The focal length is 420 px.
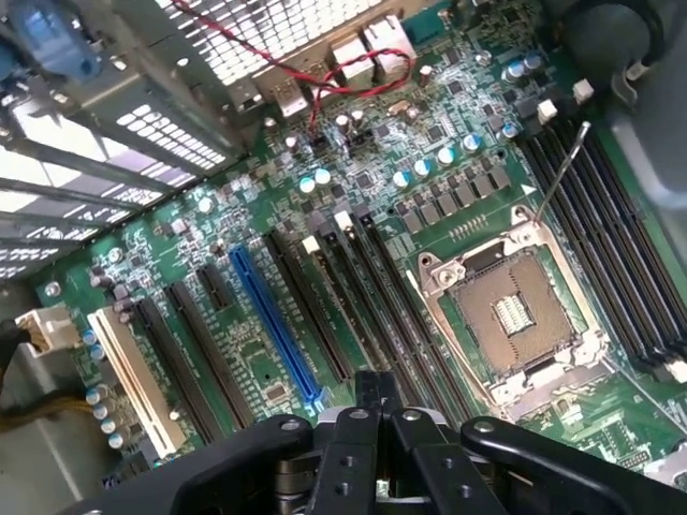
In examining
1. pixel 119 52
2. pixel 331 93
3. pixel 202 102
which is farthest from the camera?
pixel 331 93

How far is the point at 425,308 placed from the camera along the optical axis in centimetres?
22.8

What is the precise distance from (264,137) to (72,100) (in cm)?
11.7

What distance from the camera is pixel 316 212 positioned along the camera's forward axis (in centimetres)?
22.9

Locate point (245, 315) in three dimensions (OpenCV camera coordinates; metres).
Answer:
(-0.054, 0.030, 0.234)

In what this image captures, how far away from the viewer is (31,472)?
195 mm

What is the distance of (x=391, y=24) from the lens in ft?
0.65

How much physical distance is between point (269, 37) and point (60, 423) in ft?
0.72

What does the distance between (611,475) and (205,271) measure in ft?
0.63

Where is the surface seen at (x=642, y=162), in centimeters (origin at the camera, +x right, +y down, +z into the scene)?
(15.7, -5.2, 21.9)

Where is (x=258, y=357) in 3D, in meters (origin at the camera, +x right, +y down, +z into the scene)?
(-0.047, 0.053, 0.235)

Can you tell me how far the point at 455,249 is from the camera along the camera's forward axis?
228 millimetres

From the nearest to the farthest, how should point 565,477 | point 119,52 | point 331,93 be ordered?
point 565,477 → point 119,52 → point 331,93

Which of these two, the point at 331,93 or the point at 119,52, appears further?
the point at 331,93

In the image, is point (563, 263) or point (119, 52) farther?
point (563, 263)

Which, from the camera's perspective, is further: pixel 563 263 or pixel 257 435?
pixel 563 263

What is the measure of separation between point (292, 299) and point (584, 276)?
0.16 meters

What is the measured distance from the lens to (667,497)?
0.248 ft

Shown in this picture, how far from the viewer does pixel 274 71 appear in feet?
0.65

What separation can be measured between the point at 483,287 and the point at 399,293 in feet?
0.15

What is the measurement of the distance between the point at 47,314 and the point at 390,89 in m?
0.22

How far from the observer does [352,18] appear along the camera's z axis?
0.627 ft

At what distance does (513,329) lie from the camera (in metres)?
0.23
